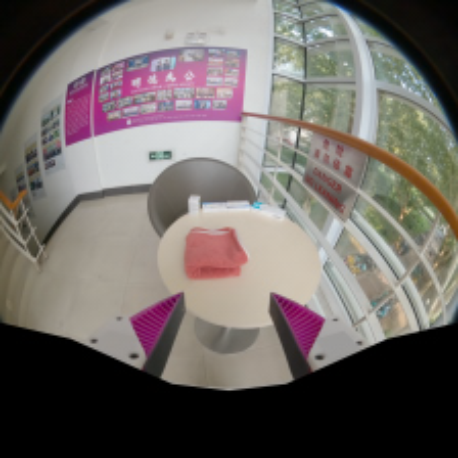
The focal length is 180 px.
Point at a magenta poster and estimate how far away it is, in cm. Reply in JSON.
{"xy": [180, 84], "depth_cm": 167.1}
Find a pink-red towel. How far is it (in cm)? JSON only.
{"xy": [217, 254], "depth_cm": 52.3}
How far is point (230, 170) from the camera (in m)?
1.38
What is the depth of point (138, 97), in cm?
163.4
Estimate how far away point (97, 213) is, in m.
2.03
